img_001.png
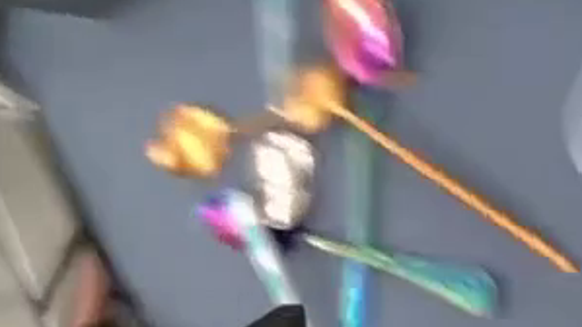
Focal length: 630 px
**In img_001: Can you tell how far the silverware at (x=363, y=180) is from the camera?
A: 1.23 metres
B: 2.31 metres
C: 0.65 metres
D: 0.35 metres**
D

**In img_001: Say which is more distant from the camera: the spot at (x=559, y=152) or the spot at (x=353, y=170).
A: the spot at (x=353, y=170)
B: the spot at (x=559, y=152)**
A

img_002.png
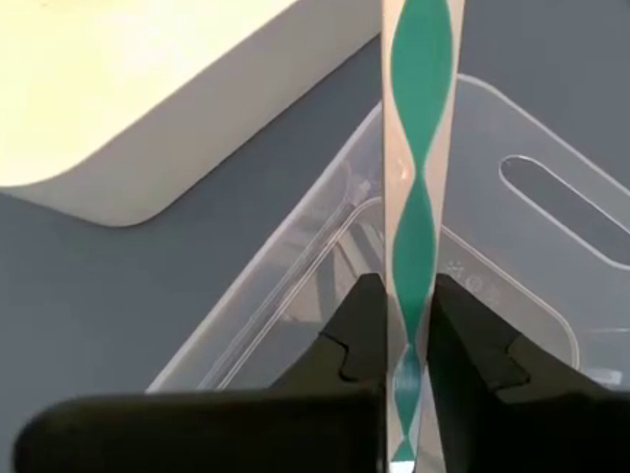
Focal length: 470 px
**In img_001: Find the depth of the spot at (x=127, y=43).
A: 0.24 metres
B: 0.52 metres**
B

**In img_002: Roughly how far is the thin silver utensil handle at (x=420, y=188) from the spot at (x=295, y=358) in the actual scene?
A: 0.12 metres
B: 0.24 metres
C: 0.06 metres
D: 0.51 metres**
A

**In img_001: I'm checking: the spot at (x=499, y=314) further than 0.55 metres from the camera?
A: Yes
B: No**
B

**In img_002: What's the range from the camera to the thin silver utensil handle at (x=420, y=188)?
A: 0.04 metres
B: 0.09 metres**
B

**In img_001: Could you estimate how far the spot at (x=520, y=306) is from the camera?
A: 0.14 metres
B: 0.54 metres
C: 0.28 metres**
C

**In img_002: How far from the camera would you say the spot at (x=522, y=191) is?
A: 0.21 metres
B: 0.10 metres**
A

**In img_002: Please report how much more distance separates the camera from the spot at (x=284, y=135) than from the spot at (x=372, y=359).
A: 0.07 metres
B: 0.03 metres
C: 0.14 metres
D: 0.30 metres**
C

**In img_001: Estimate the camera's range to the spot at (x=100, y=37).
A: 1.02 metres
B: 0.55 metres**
B

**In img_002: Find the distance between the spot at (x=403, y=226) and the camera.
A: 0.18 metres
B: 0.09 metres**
B

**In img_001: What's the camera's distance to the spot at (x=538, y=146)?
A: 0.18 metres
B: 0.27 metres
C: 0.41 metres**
B

